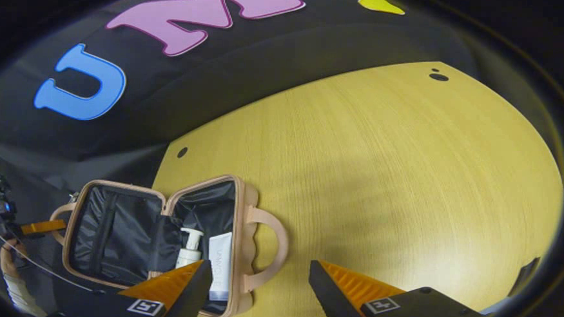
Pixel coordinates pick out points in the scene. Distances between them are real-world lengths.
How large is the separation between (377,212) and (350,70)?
488mm

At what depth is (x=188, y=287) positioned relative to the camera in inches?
3.14

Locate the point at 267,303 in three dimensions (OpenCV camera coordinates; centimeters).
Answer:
(-1.5, 26.0, 23.1)

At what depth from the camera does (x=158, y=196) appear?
419mm

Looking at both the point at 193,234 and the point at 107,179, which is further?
the point at 107,179

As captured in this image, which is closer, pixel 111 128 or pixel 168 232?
pixel 168 232

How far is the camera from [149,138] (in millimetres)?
623

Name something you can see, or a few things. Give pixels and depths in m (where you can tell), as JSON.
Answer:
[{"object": "white tube", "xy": [220, 264]}, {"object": "suitcase", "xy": [164, 238], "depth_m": 0.327}]

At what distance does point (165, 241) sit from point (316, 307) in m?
0.338

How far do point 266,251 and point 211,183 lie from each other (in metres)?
0.183

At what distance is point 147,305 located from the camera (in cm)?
4.5

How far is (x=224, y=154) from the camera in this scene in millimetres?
527

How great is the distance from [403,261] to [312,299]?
15.3 cm

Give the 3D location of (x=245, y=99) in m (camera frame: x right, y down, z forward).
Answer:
(-0.108, -0.226, 0.606)

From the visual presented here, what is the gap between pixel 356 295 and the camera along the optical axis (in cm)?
7.4

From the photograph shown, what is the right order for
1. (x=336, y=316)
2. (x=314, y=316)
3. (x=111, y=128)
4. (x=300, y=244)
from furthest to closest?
(x=111, y=128) > (x=300, y=244) > (x=314, y=316) > (x=336, y=316)

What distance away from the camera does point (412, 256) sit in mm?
194

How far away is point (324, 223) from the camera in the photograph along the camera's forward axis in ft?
0.947
